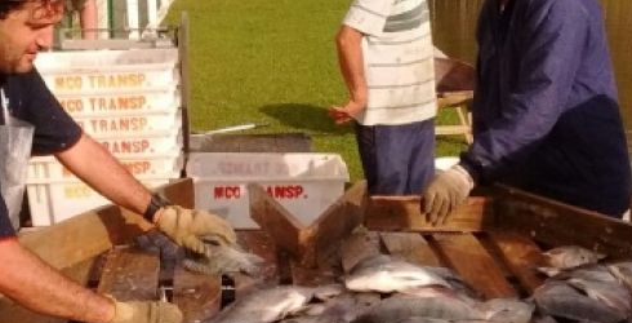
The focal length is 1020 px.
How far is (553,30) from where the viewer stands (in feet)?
14.1

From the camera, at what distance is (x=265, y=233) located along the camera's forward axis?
4304 millimetres

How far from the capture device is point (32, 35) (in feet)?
10.7

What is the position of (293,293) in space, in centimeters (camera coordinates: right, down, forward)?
(-7, 43, 333)

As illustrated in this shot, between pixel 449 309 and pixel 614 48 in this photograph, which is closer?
pixel 449 309

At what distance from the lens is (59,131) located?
157 inches

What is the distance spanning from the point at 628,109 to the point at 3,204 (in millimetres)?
12703

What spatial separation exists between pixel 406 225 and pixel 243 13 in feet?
51.5

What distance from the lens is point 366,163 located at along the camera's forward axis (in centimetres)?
639

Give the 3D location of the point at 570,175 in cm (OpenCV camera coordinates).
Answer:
(113, 6, 456)

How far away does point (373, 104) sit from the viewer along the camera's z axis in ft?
20.3

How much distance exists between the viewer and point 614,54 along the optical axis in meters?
19.3

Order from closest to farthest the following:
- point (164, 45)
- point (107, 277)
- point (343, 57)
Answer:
point (107, 277) → point (343, 57) → point (164, 45)

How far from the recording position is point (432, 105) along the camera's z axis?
6.44 metres

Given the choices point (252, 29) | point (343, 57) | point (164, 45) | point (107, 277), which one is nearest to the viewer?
point (107, 277)

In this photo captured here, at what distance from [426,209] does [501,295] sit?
0.63 metres

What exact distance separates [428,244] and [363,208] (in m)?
0.31

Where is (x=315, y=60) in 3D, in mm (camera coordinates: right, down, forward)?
(-10, -1413, 14233)

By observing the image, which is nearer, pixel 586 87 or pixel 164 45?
pixel 586 87

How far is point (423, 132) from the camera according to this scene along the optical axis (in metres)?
6.37

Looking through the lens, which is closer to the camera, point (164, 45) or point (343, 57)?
point (343, 57)

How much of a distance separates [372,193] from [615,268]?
260cm

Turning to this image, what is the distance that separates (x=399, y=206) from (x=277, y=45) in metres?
11.4
